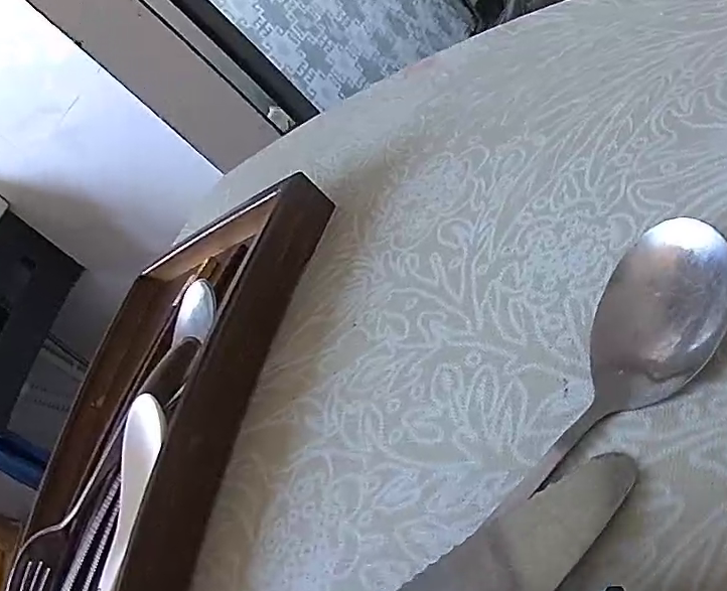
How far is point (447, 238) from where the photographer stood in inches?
9.31

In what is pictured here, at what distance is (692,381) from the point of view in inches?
5.10

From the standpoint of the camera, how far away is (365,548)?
0.548 feet

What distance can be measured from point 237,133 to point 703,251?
78.2 centimetres

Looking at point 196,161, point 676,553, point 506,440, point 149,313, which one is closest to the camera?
point 676,553

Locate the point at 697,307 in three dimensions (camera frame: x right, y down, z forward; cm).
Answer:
(7.4, 0.0, 12.4)

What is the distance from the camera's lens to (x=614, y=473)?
12.6cm

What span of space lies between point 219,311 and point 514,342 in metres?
0.140

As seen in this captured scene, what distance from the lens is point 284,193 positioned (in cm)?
30.5

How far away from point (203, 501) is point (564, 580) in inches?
6.18

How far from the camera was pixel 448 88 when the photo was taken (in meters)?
0.336

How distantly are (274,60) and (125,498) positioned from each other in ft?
2.916

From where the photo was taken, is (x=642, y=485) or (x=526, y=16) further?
(x=526, y=16)

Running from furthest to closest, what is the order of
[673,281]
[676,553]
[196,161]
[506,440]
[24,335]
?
[24,335], [196,161], [506,440], [673,281], [676,553]

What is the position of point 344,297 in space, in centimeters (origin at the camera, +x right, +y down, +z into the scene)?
(-0.8, 0.1, 26.0)

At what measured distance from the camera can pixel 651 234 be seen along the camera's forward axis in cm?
14.0

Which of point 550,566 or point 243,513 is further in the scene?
point 243,513

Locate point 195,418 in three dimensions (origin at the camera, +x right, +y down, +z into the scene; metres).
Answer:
(-0.069, 0.046, 0.241)

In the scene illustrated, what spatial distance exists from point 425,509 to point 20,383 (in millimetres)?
952

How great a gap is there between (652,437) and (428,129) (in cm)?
22.5

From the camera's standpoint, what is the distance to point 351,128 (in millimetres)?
393

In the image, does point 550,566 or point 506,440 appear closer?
point 550,566

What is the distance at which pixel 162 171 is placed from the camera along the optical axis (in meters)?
0.813
